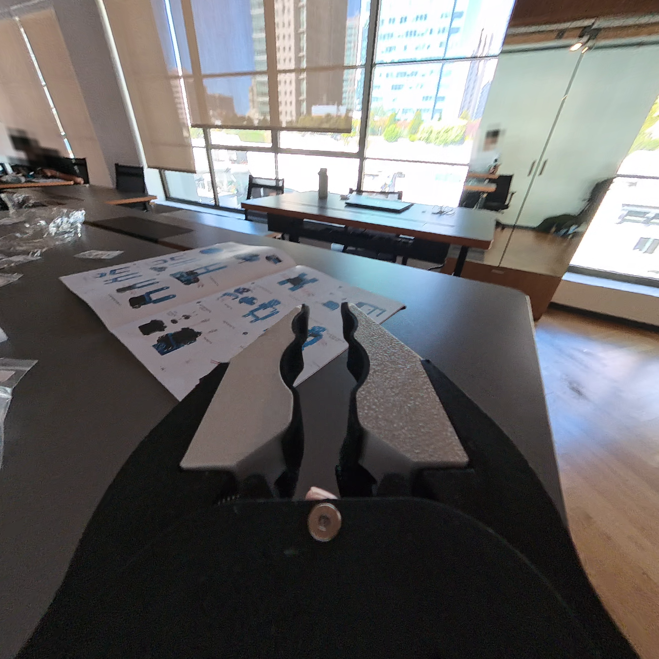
1. Which is farther away in this picture, pixel (232, 106) or pixel (470, 303)?
pixel (232, 106)
2. Which is farther away in this picture, pixel (112, 35) or pixel (563, 145)?
pixel (112, 35)
3. Which is farther away in this picture, pixel (219, 256) or pixel (235, 53)?
pixel (235, 53)
4. How far apart, point to point, are pixel (232, 106) and pixel (112, 35)? (Unit: metres) Roughly is fine.
2.0
